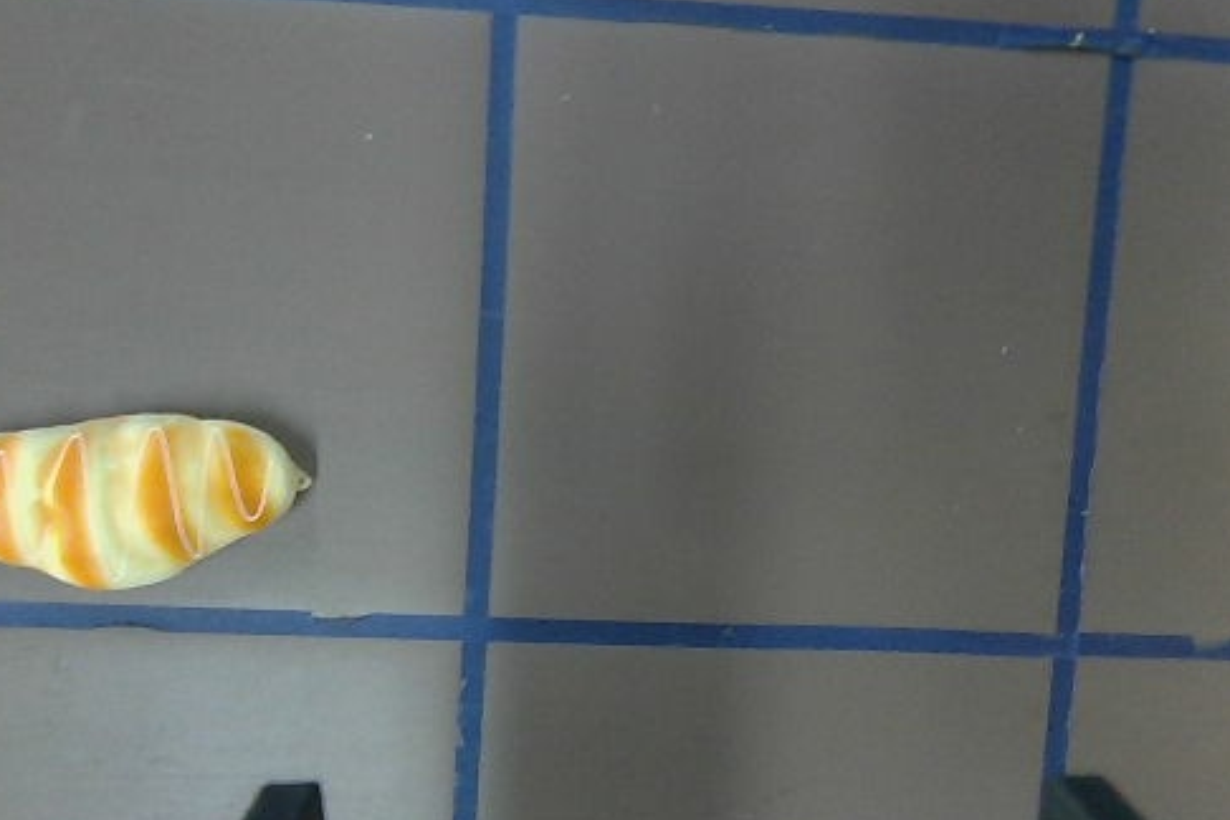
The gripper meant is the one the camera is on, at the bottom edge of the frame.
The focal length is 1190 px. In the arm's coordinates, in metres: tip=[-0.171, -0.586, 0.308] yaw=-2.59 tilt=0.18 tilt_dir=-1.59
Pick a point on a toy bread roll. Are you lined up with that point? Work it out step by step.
Toy bread roll: at (112, 499)
Going straight down, the gripper lands at: (569, 580)
Error right in the picture: about -0.162 m
Error up in the picture: about 0.036 m
Picture right, in the arm's axes = (cos(yaw), sin(yaw)) = (cos(-2.59), sin(-2.59)) = (-0.852, -0.524)
Picture up, in the arm's axes = (-sin(yaw), cos(yaw)) = (0.524, -0.852)
Move = error right * picture right + error up * picture up = -0.162 * (-0.852, -0.524) + 0.036 * (0.524, -0.852) = (0.157, 0.054) m
New position = tip + move = (-0.171, -0.586) + (0.157, 0.054) = (-0.014, -0.532) m
Distance to move = sqrt(0.157^2 + 0.054^2) = 0.166 m
Lined up (within 0.02 m)? 0.166 >= 0.02, so no
